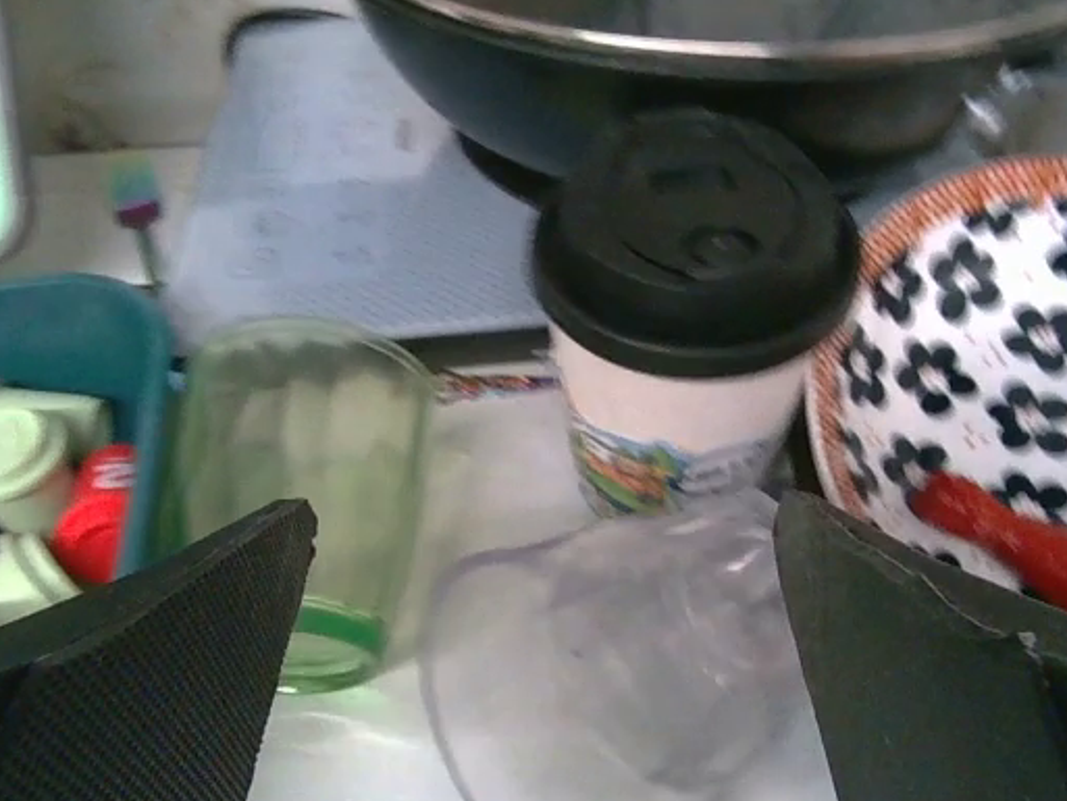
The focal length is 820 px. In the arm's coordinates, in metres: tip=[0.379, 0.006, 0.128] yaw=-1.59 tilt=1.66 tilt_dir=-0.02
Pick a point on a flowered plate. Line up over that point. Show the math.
Flowered plate: at (1020, 344)
Where the gripper would land: (532, 778)
Offset right in the image ~ 0.168 m
Offset up in the image ~ 0.122 m
Image right, in the arm's axes = (cos(yaw), sin(yaw)) = (cos(-1.59), sin(-1.59)) = (-0.019, -1.000)
Image up, in the arm's axes = (-sin(yaw), cos(yaw)) = (1.000, -0.019)
Move = offset right * image right + offset up * image up = 0.168 * (-0.019, -1.000) + 0.122 * (1.000, -0.019) = (0.119, -0.170) m
Target = tip + move = (0.379, 0.006) + (0.119, -0.170) = (0.498, -0.164) m
Distance to move = sqrt(0.119**2 + (-0.170)**2) = 0.208 m
Lined up before the move (within 0.02 m)? 0.208 >= 0.02, so no
